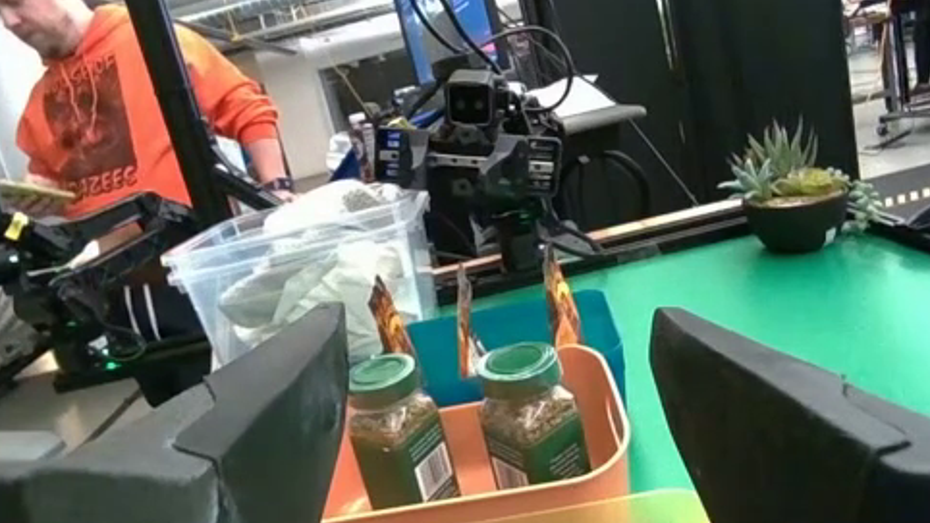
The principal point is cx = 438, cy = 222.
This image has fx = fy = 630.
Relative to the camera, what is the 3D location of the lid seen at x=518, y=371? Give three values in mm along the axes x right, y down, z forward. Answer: 38, 76, 323
